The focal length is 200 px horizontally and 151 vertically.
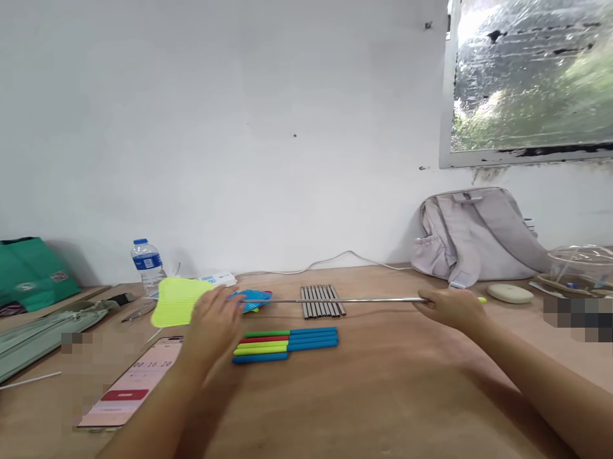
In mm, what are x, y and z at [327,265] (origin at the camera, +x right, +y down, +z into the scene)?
(76, 178, 750)

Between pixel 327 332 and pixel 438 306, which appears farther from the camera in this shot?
pixel 327 332

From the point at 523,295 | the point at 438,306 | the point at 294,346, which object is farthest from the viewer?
the point at 523,295

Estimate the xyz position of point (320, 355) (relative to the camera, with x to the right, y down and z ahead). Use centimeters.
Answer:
(2.4, 28.9, 35.0)

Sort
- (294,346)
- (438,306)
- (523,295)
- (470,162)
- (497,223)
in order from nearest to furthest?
1. (438,306)
2. (294,346)
3. (523,295)
4. (497,223)
5. (470,162)

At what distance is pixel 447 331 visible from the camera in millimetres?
387

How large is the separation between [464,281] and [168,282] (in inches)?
26.48

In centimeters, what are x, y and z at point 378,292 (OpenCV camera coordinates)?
(19.5, 22.6, 54.9)

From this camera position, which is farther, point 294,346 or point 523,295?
point 523,295

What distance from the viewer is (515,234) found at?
585 millimetres

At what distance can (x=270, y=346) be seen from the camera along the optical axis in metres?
0.366

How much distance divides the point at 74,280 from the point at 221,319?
2.733 feet

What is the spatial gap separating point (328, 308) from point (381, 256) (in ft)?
1.192

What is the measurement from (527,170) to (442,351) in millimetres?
852

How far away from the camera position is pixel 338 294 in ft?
1.811

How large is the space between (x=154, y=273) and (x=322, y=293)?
0.525 meters

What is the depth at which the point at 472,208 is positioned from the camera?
660mm

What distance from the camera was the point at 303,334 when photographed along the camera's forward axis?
39.1 cm

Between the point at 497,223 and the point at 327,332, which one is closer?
the point at 327,332

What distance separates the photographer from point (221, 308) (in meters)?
0.308

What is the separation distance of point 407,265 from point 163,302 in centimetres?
70.9

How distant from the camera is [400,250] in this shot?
746 mm

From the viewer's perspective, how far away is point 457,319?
312 millimetres
